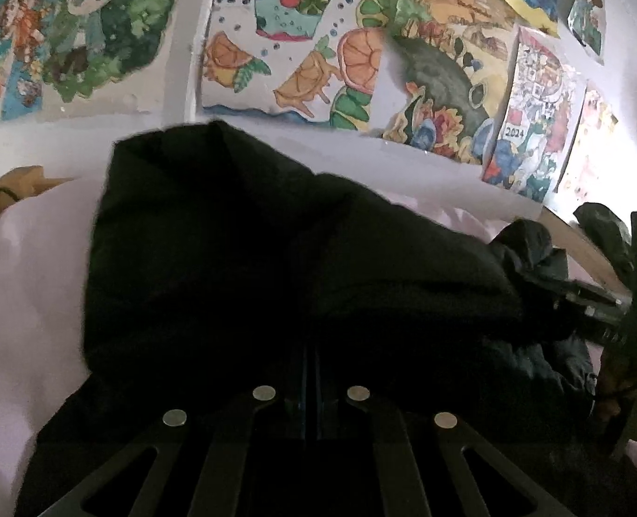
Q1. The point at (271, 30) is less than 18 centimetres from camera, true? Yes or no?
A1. no

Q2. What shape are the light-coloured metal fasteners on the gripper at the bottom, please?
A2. Round

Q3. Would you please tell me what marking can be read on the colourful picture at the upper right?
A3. The number 2024

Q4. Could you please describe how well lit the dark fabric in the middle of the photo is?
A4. Poorly lit, with little detail visible

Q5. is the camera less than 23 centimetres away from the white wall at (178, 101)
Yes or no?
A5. no

